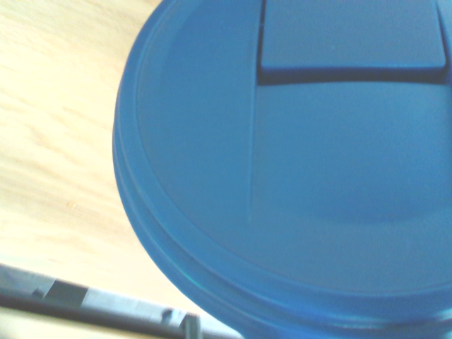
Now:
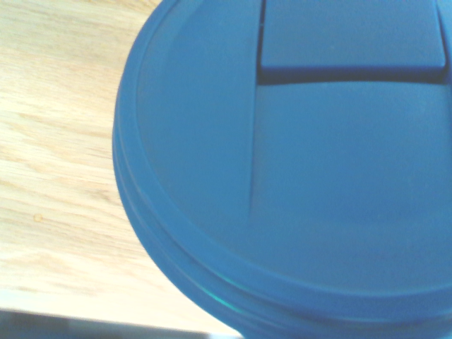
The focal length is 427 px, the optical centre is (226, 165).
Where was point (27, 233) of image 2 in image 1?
[61, 215]
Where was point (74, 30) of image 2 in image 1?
[123, 30]
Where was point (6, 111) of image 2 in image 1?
[50, 102]
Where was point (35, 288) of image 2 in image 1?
[64, 262]
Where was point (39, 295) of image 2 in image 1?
[66, 268]
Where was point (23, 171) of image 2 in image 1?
[62, 160]
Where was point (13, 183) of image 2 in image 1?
[52, 169]
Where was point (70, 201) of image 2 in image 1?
[101, 194]
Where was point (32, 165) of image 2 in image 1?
[71, 156]
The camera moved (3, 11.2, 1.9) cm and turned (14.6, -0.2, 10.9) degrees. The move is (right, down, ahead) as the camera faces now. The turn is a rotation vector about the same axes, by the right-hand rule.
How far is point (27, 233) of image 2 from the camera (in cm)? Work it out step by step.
Match in image 1: (61, 215)
Lens distortion: small
Without the rotation = (61, 215) rotated by (-14.6, 0.2, -10.9) degrees = (74, 364)
Disparity in y = 364 - 233 = 131 px
Pixels from centre = 364 - 165 = 199 px
Depth = (focal length * move down - pixels from centre * move ahead) / disparity = (427 * 11.2 - 199 * 1.9) / 131 = (4782.4 - 378.1) / 131 = 4404.3 / 131 = 33.6 cm
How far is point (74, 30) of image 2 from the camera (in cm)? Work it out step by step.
Match in image 1: (123, 30)
Lens distortion: small
Without the rotation = (123, 30) rotated by (-14.6, 0.2, -10.9) degrees = (116, 163)
Disparity in y = 163 - 30 = 133 px
Pixels from centre = 163 - 165 = -2 px
Depth = (focal length * move down - pixels from centre * move ahead) / disparity = (427 * 11.2 - (-2) * 1.9) / 133 = (4782.4 - (-3.8)) / 133 = 4786.2 / 133 = 36.0 cm
